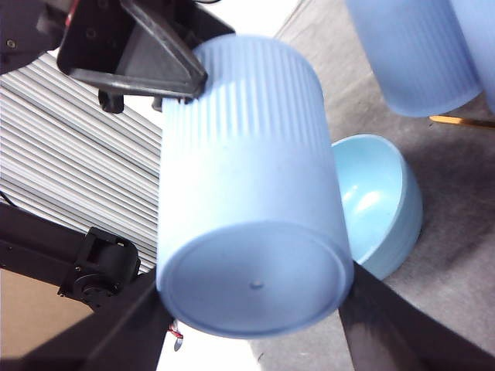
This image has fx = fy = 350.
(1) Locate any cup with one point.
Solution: <247, 178>
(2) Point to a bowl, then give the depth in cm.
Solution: <379, 200>, 27.7 cm
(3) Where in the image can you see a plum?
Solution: I can't spot any plum.
